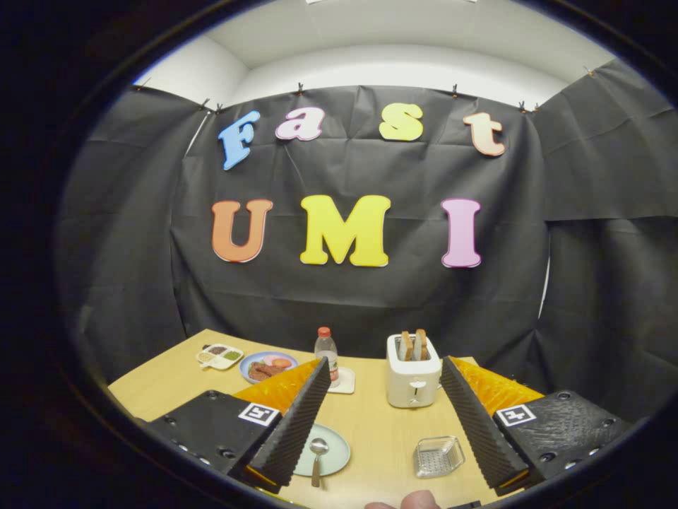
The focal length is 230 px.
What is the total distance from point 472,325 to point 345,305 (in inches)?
21.10

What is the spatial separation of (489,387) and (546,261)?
3.186 ft

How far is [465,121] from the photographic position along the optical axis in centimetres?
78.1

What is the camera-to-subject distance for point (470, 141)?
0.78 metres

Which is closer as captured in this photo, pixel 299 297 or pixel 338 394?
pixel 338 394

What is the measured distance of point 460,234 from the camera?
0.79 m

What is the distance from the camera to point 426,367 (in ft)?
1.39

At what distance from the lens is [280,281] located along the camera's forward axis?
0.92 m

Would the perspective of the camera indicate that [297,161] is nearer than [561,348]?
No

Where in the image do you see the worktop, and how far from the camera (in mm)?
(377, 424), 387 mm

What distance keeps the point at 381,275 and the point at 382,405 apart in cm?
53.9

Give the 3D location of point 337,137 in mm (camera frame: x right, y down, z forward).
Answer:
(-38, -594, 892)

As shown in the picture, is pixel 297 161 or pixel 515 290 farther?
pixel 297 161

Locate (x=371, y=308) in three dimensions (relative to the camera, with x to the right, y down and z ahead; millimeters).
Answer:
(119, 239, 851)

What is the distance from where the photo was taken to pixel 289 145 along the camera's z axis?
0.93 metres

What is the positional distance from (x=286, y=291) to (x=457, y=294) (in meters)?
0.69

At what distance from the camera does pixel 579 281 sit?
45.4cm

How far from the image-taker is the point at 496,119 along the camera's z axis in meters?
0.73
